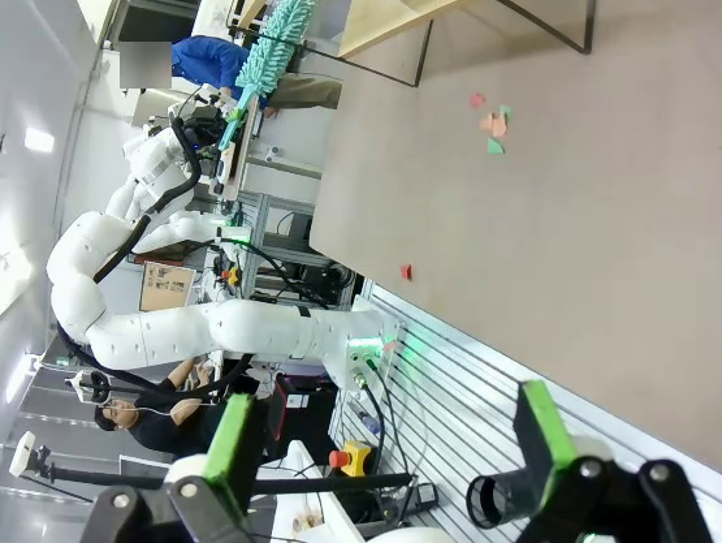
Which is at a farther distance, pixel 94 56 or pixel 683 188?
pixel 94 56

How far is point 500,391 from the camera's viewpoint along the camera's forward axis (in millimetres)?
719

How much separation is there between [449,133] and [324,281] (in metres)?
2.080

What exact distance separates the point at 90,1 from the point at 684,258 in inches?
249.48

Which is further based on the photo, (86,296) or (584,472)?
(86,296)

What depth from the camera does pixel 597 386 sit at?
415 mm

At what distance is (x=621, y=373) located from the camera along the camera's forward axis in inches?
15.49

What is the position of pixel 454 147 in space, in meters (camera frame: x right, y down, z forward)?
(0.143, -0.189, 0.688)

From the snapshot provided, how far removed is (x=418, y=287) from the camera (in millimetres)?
732

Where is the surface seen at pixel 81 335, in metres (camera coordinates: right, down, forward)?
(-0.556, 0.128, 0.808)

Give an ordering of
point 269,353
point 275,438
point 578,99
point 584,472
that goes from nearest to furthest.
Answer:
1. point 584,472
2. point 578,99
3. point 269,353
4. point 275,438

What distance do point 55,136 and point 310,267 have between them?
3.718m

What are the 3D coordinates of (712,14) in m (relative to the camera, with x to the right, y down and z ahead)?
(0.343, -0.250, 0.311)

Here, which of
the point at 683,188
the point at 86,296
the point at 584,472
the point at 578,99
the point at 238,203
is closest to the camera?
the point at 584,472

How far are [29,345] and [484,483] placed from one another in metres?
5.485

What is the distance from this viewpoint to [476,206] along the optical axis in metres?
0.627

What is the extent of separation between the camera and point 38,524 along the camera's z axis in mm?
2338

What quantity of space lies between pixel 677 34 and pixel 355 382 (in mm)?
888

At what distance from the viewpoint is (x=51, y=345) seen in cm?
499.8

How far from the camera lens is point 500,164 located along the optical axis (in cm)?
59.0

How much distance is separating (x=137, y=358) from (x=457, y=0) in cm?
81.9

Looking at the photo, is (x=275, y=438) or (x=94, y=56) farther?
(x=94, y=56)

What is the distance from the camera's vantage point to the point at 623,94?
1.367 ft
